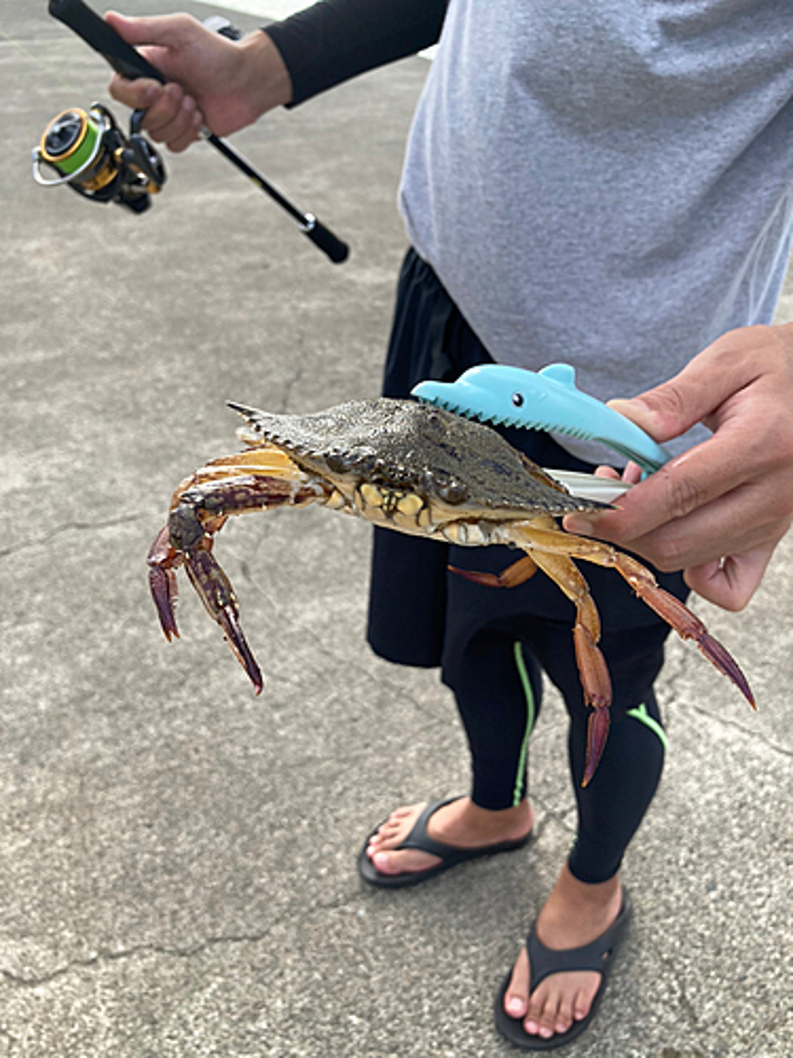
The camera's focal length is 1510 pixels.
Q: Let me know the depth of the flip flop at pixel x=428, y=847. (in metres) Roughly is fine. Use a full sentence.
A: The flip flop at pixel x=428, y=847 sits 1.86 m from the camera.
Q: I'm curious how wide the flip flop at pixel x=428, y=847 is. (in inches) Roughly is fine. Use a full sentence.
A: A gripper closing on the flip flop at pixel x=428, y=847 needs an opening of about 3 in.
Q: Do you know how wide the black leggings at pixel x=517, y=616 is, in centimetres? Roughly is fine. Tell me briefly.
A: The black leggings at pixel x=517, y=616 measures 31 cm across.
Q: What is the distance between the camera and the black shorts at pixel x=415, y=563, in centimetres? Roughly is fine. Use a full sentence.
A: The depth of the black shorts at pixel x=415, y=563 is 160 cm.
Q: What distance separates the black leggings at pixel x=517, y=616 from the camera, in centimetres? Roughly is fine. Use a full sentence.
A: The camera sees the black leggings at pixel x=517, y=616 at a depth of 151 cm.
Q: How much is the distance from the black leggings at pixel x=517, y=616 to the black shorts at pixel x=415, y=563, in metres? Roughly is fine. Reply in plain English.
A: Straight-line distance, the black leggings at pixel x=517, y=616 to the black shorts at pixel x=415, y=563: 0.14 m.
